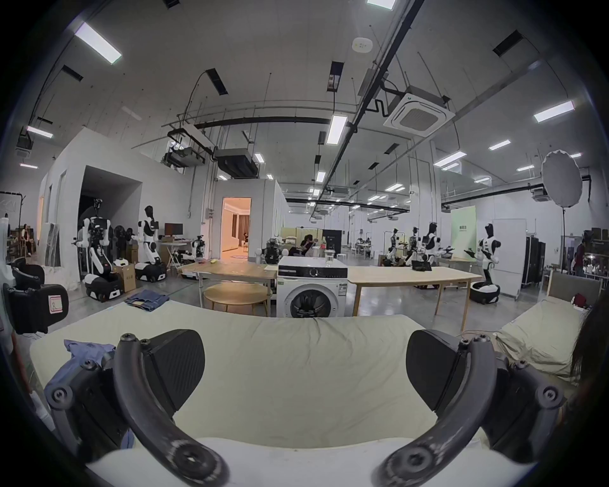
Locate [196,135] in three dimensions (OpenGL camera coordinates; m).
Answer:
(-2.572, 2.588, -3.295)

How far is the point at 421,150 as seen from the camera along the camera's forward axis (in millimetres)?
5476

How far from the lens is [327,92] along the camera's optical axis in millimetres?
3865

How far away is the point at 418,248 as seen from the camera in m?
4.660

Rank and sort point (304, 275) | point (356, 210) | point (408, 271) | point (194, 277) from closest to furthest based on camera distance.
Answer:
point (304, 275), point (408, 271), point (194, 277), point (356, 210)

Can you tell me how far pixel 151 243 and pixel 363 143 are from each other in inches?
316.52

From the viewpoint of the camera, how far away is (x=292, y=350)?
71.5cm

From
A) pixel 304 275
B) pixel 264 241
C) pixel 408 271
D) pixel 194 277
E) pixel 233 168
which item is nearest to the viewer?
pixel 304 275

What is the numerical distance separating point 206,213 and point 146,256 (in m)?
3.147

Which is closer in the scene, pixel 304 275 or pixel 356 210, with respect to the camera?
pixel 304 275

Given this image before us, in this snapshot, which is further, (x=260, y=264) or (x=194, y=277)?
(x=194, y=277)

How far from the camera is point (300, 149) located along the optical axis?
7.592 metres

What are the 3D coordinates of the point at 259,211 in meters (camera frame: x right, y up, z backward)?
(-1.613, 1.145, -6.319)

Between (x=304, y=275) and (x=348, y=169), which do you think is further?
(x=348, y=169)

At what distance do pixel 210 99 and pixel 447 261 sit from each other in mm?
8125

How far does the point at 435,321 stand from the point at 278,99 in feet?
20.714

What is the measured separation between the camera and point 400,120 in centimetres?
246.9

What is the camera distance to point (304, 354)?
68.9cm

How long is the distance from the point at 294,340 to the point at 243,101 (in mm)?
6118

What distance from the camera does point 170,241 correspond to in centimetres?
419.9

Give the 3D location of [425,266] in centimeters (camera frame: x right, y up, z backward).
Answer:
(150.1, -28.7, -190.7)

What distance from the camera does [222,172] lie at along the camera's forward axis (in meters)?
6.219

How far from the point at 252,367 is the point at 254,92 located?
5.964 metres
